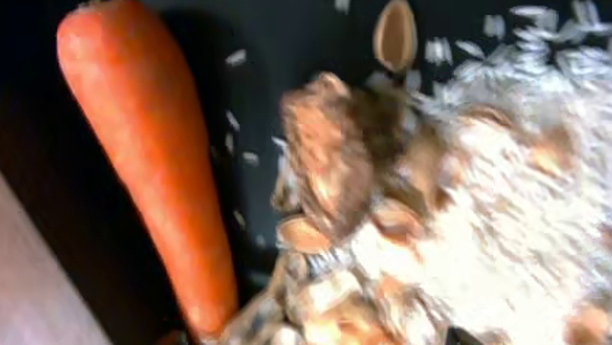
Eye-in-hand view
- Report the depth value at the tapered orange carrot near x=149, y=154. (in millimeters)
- The tapered orange carrot near x=149, y=154 sits about 130 millimeters away.
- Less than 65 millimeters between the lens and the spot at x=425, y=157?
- No
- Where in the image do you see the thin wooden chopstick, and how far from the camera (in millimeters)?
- There isn't a thin wooden chopstick in this view.
